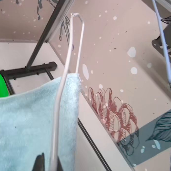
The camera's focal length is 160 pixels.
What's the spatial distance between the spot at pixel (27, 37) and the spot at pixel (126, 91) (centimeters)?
50 centimeters

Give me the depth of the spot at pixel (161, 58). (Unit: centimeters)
58 centimeters

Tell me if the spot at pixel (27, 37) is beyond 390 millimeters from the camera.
Yep

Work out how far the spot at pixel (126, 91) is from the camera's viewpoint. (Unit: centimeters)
66 centimeters

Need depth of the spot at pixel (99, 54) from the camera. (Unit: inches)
27 inches

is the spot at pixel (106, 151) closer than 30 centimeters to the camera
Nope

